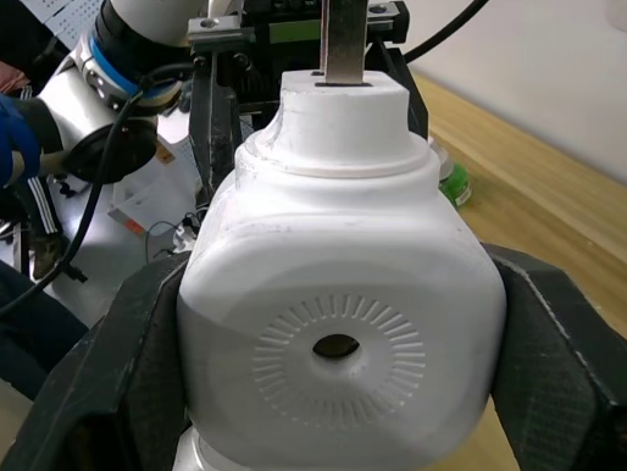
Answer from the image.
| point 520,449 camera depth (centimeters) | 8.1 |
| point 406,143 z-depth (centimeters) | 7.9 |
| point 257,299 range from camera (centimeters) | 7.5 |
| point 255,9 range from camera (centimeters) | 14.7 |
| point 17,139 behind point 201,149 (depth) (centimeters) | 14.6 |
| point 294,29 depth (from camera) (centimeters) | 15.0 |
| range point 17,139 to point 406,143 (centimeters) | 27.9 |
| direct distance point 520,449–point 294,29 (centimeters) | 12.9 |
